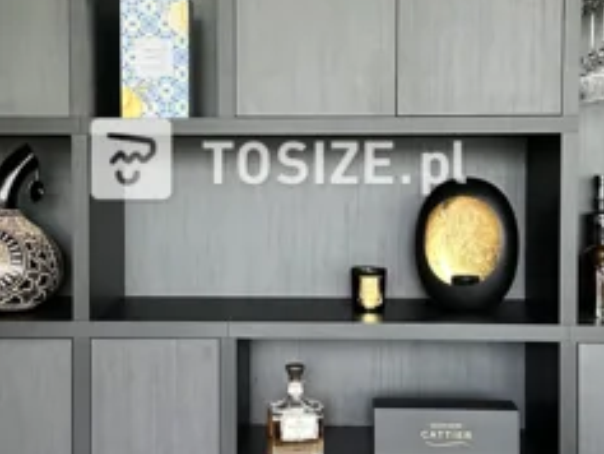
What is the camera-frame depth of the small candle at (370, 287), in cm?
255.5
